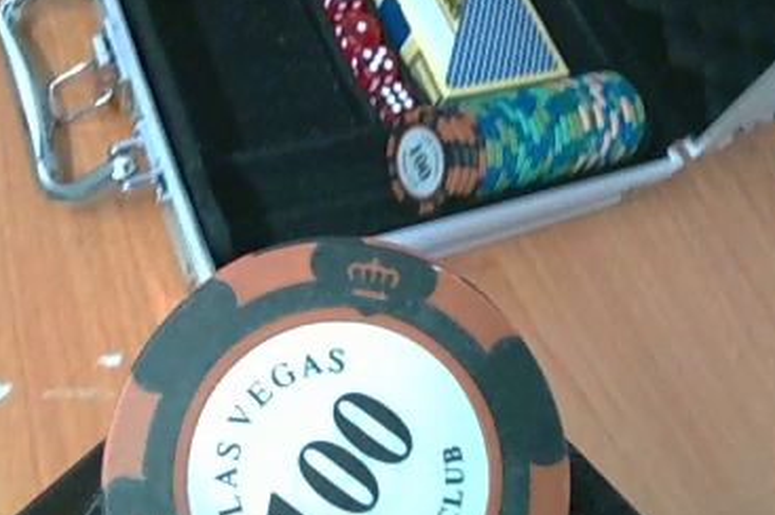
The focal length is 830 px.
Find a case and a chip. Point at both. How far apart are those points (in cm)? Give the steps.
Case: pixel (256, 148), depth: about 31.7 cm
Chip: pixel (336, 452), depth: about 7.0 cm
Offset across the image: about 4.7 cm
Depth offset = 31.7 - 7.0 = 24.7 cm
Straight-line distance = sqrt(offset across the image^2 + depth offset^2) = sqrt(4.7^2 + 24.7^2) = 25.1 cm
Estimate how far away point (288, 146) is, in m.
0.31
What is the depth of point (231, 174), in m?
0.30
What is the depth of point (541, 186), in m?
0.33
